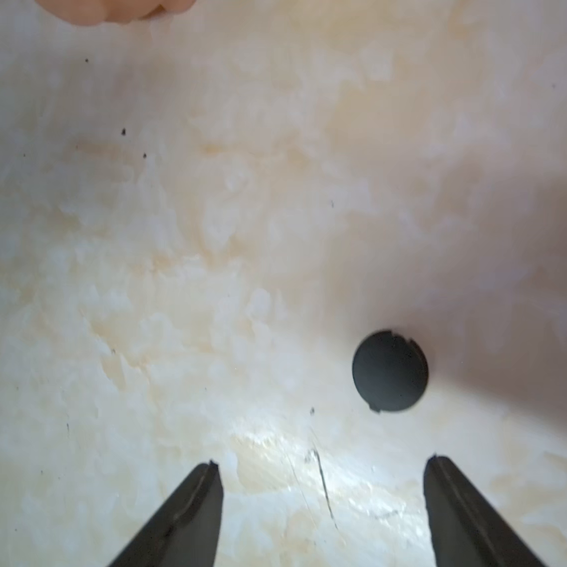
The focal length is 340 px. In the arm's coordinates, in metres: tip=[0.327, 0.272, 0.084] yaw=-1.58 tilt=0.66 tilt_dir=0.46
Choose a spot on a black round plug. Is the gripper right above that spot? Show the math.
Black round plug: at (391, 371)
Going straight down, the gripper lands at: (374, 418)
Gap right in the picture ≈ 0.009 m
Gap up in the picture ≈ 0.022 m
Picture right, in the arm's axes = (cos(yaw), sin(yaw)) = (cos(-1.58), sin(-1.58)) = (-0.009, -1.000)
Picture up, in the arm's axes = (-sin(yaw), cos(yaw)) = (1.000, -0.009)
Move = gap right × picture right + gap up × picture up = 0.009 × (-0.009, -1.000) + 0.022 × (1.000, -0.009) = (0.022, -0.009) m
New position = tip + move = (0.327, 0.272) + (0.022, -0.009) = (0.349, 0.263) m
Distance to move = √(0.022² + (-0.009)²) = 0.024 m
Lined up (within 0.02 m)? 0.024 ≥ 0.02, so no
